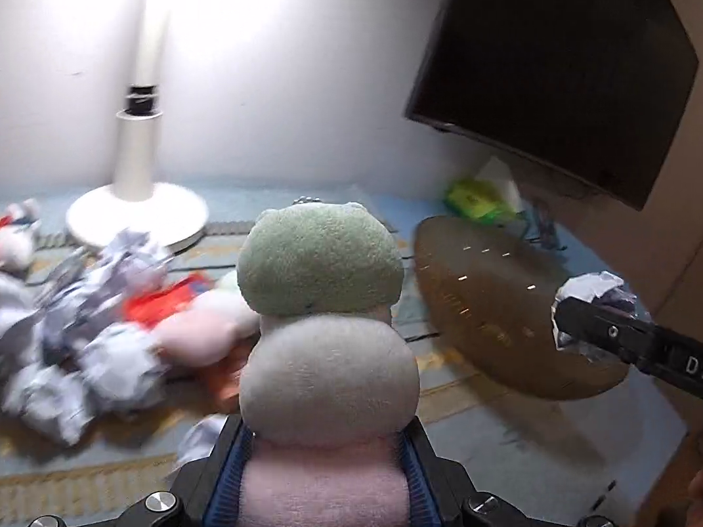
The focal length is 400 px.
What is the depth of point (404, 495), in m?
0.094
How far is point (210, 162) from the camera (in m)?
0.486
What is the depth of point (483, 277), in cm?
45.1
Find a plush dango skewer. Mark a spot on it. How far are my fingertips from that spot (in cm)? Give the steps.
Where the fingertips would meet: pixel (319, 427), depth ≈ 13.1 cm
Plush dango skewer: pixel (325, 383), depth ≈ 10.0 cm
Ahead = object depth - fingertip depth = 10.0 - 13.1 = -3.1 cm
Right of the fingertips ≈ 0.2 cm
Down from the fingertips ≈ -2.0 cm
Distance = sqrt(ahead^2 + right^2 + down^2) = sqrt((-3.1)^2 + 0.2^2 + (-2.0)^2) = 3.7 cm
